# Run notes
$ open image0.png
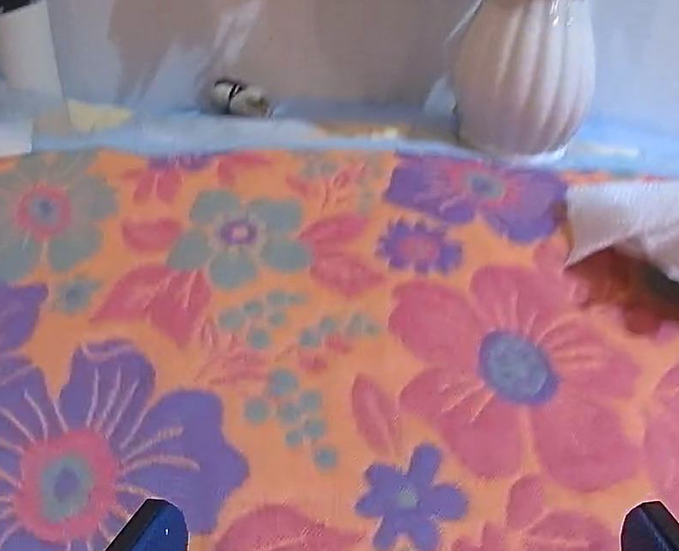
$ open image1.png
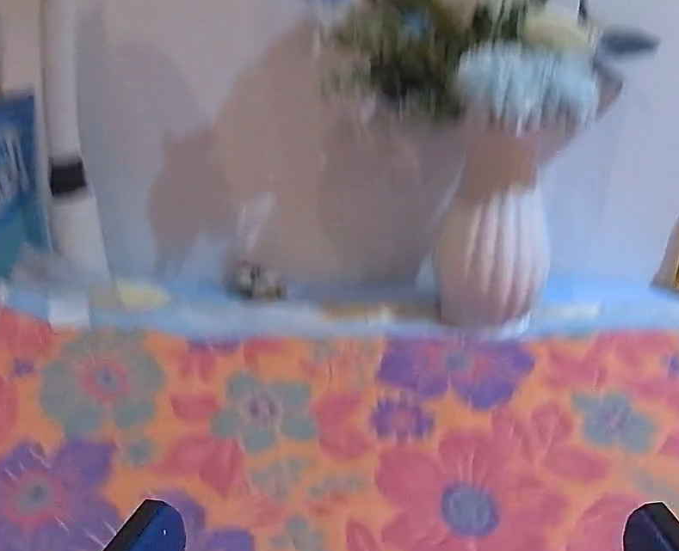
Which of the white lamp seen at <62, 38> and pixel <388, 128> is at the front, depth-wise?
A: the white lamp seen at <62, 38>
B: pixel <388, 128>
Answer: A
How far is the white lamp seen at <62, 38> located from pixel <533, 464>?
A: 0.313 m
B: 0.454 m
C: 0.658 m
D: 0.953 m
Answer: B
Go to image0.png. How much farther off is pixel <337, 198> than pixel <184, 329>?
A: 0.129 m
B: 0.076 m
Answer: B
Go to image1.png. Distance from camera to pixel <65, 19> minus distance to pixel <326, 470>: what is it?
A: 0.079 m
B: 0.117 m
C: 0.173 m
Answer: A
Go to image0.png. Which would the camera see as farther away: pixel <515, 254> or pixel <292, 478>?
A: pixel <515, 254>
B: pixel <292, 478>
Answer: A
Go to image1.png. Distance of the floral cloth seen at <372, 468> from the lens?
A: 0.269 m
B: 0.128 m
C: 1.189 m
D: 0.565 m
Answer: A
